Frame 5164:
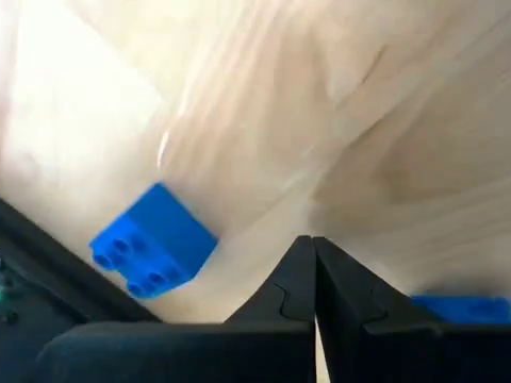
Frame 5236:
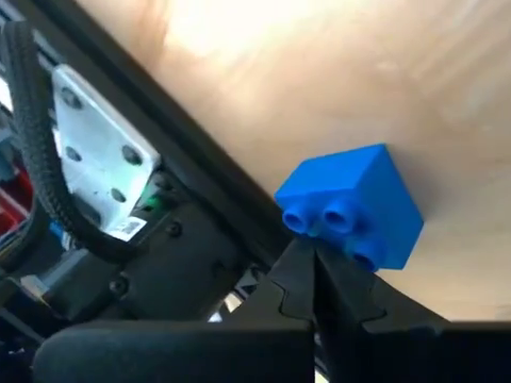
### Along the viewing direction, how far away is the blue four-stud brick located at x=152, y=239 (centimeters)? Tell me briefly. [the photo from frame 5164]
11.7 cm.

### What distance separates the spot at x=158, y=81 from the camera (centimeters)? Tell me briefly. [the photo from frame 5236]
Looks like 12.8 cm.

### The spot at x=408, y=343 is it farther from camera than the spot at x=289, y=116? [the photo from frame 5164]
No.

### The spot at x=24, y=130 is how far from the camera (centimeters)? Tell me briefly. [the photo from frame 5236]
Its depth is about 9.9 cm.

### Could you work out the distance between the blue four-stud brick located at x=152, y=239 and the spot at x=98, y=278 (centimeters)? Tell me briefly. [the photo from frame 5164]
Around 7.6 cm.

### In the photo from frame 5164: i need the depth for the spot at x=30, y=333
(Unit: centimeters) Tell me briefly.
14.5 cm from the camera.

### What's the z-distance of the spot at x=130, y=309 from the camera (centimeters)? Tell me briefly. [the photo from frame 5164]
Roughly 17.4 cm.

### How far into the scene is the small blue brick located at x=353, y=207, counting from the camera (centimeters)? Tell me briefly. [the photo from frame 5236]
It's roughly 8.1 cm from the lens.

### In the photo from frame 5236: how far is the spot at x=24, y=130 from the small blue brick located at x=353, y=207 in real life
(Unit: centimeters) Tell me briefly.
Best guess: 9.1 cm.

